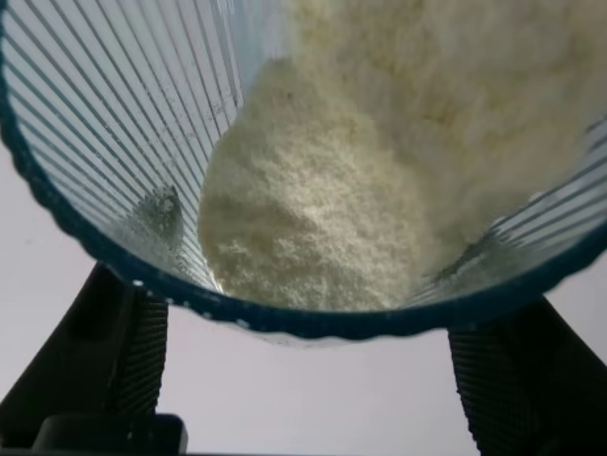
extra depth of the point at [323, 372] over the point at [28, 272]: 10.9 centimeters
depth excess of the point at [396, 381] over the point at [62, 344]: 49.3 centimeters
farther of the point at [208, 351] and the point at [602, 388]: The point at [208, 351]
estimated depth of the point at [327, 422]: 53.9 centimeters
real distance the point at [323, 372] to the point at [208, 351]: 14.5 centimeters
